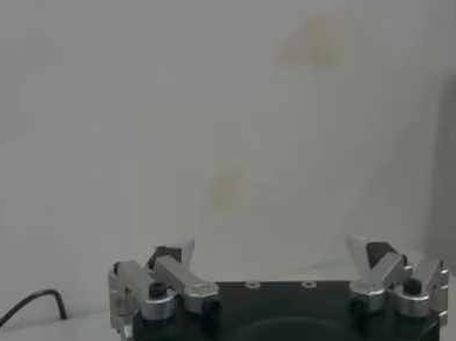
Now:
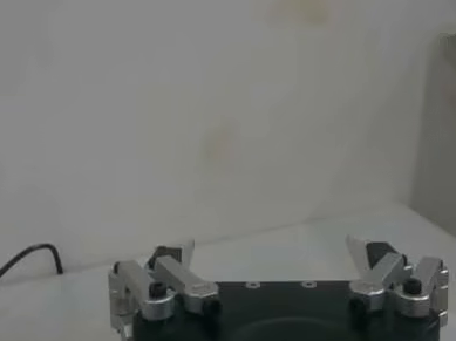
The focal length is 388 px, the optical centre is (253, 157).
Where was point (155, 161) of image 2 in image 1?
[162, 204]
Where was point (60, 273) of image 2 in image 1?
[63, 319]
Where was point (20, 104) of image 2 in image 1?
[30, 149]
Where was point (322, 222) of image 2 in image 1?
[333, 267]
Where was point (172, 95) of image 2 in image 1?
[180, 139]
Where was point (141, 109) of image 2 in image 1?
[149, 153]
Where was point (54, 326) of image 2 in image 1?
out of view
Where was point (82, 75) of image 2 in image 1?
[92, 120]
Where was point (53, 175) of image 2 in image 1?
[60, 218]
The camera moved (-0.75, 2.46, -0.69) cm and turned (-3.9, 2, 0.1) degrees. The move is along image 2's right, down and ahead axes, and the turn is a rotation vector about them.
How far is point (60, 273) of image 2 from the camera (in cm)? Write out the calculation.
Match in image 1: (63, 319)
Lens distortion: small
With the camera's turn undone = (63, 319) rotated by (3.9, -2, -0.1) degrees = (51, 292)
Parallax in y = 292 − 273 = 19 px
Pixels from centre = 292 − 157 = 135 px
Depth = (focal length × move down − pixels from centre × move ahead) / parallax = (388 × 2.46 − 135 × (-0.69)) / 19 = (954.48 − (-93.15)) / 19 = 1047.63 / 19 = 55.1 cm
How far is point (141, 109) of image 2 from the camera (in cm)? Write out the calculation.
Match in image 1: (149, 153)
Lens distortion: small
With the camera's turn undone = (149, 153) rotated by (3.9, -2, -0.1) degrees = (134, 127)
Parallax in y = 127 − 109 = 18 px
Pixels from centre = 127 − 157 = -30 px
Depth = (focal length × move down − pixels from centre × move ahead) / parallax = (388 × 2.46 − (-30) × (-0.69)) / 18 = (954.48 − 20.7) / 18 = 933.78 / 18 = 51.9 cm
